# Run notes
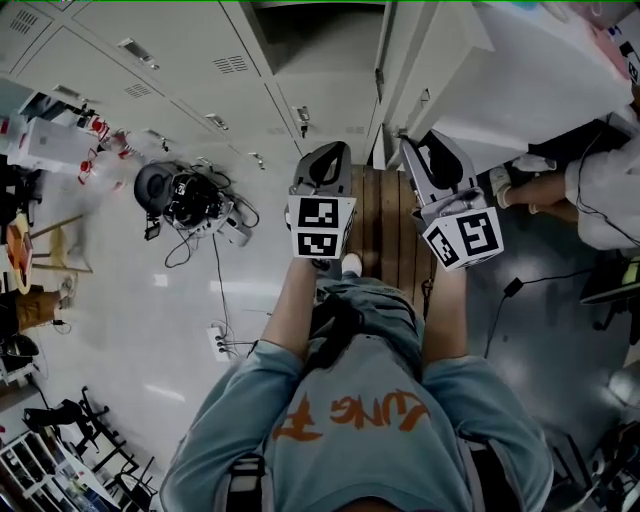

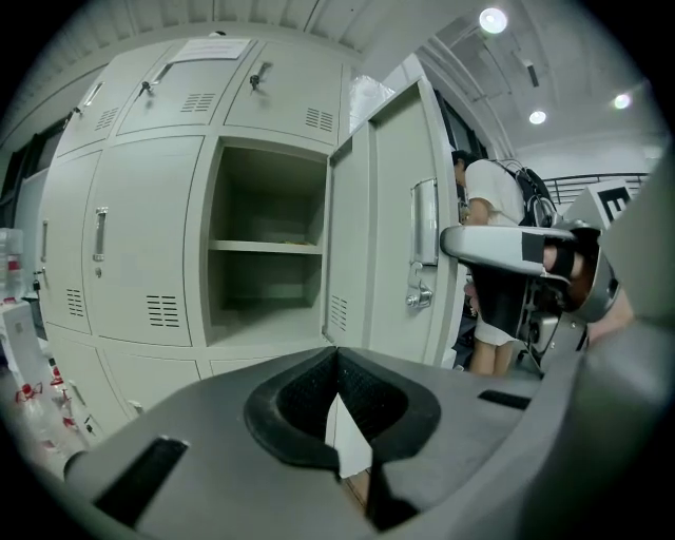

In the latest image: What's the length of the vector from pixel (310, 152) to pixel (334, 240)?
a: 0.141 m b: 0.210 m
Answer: b
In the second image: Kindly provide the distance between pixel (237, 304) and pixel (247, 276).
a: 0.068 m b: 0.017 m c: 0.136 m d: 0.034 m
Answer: c
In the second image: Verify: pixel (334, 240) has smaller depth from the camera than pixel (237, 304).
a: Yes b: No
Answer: a
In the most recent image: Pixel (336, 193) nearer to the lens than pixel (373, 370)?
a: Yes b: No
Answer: b
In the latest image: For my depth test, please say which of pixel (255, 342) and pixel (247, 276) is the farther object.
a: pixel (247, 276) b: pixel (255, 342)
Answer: a
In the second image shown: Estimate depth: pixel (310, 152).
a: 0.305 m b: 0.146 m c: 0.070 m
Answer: a
